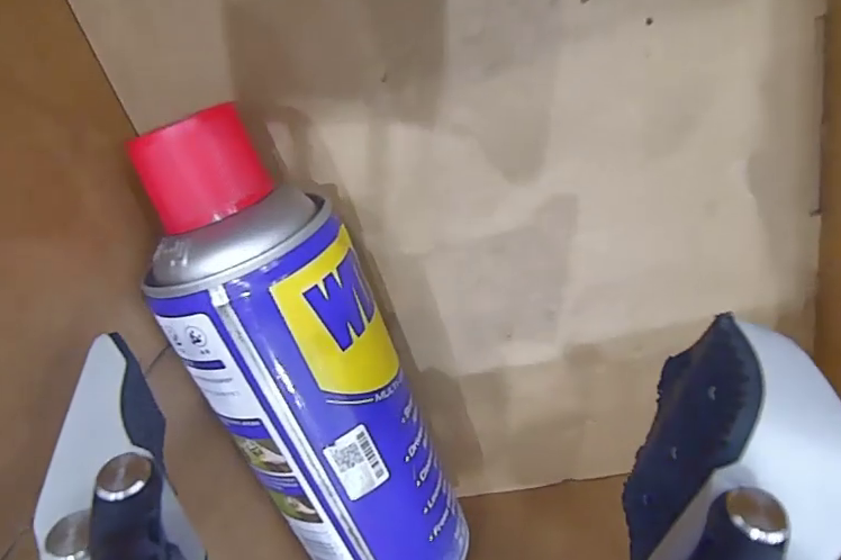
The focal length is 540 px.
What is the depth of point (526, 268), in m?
0.200
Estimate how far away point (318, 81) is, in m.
0.171
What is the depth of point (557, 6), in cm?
15.5
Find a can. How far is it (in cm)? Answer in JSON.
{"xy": [304, 403], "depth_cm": 16.0}
